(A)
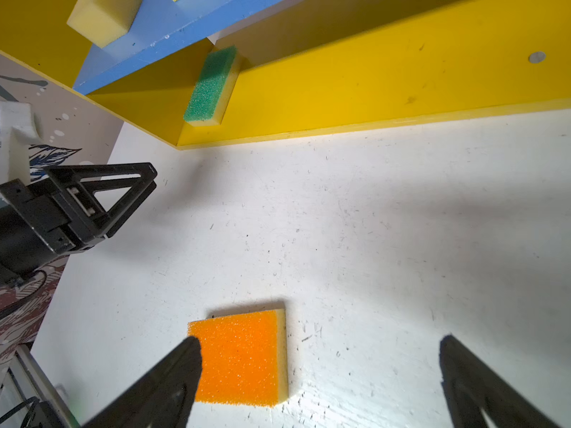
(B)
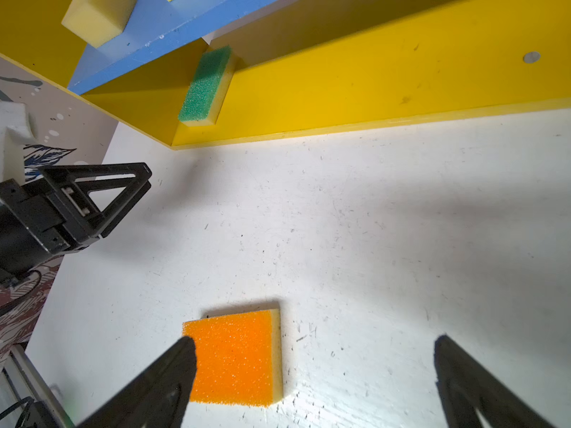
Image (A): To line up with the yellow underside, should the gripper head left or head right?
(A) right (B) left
A
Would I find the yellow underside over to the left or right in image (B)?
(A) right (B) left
A
